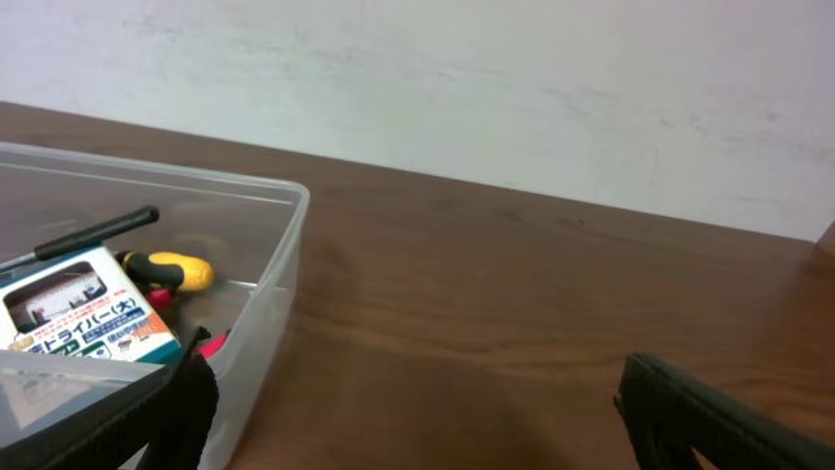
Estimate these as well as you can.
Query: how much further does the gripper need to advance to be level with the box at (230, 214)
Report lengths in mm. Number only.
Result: 237
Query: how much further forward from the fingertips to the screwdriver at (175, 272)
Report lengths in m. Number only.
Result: 0.189
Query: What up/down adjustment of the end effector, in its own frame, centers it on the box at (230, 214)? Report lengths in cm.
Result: down: 5.4
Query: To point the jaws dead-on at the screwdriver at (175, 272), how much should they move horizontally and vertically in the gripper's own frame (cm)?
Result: left: 17.2, then down: 7.9
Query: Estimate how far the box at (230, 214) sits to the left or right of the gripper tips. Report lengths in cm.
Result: left: 14.7
